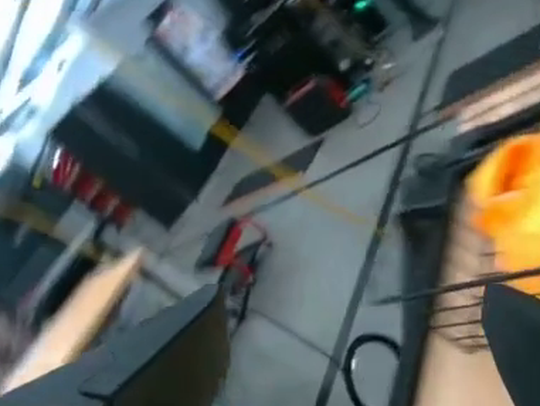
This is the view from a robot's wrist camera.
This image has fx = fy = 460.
What's the camera depth reading for the spot at pixel x=407, y=7, in m? Roughly is fine. Digits only.
=> 4.0
What's the camera depth reading for the spot at pixel x=288, y=138, in m? Roughly is fine. Digits only.
=> 4.7
What's the camera depth reading for the spot at pixel x=199, y=297, in m? Roughly is fine. Digits only.
=> 0.1
What's the camera depth reading for the spot at pixel x=321, y=362, in m? Roughly is fine. Digits only.
=> 2.0
What's the camera depth reading for the spot at pixel x=228, y=371, in m? Roughly is fine. Digits only.
=> 2.7
What's the camera depth reading for the spot at pixel x=255, y=345, in m? Roughly is fine. Digits only.
=> 2.6
